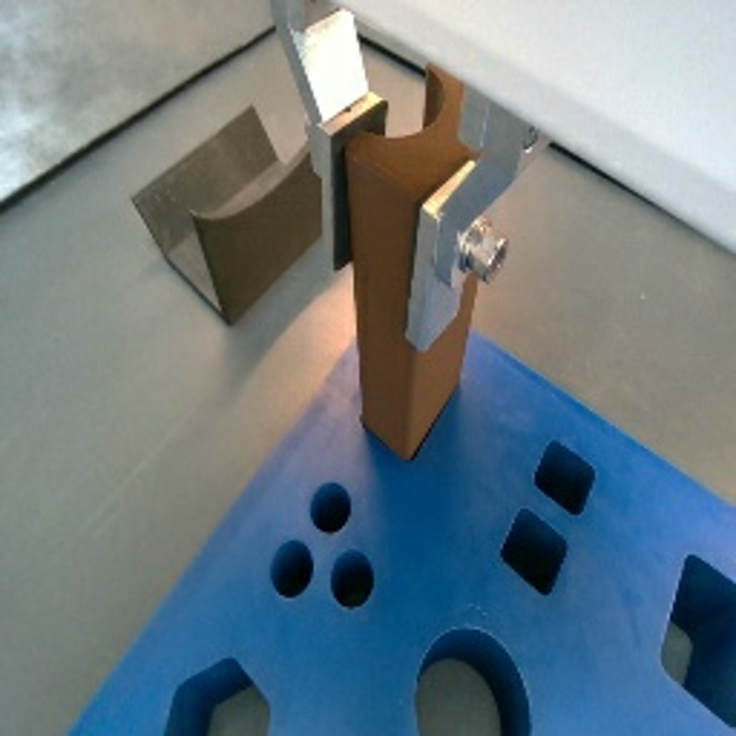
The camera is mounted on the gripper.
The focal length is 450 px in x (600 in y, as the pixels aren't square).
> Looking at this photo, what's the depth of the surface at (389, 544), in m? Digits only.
0.206
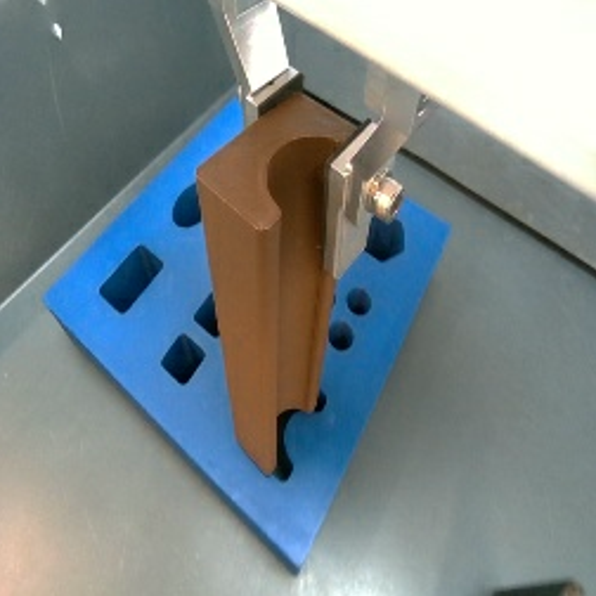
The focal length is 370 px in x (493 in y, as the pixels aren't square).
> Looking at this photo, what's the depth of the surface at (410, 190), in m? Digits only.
0.399
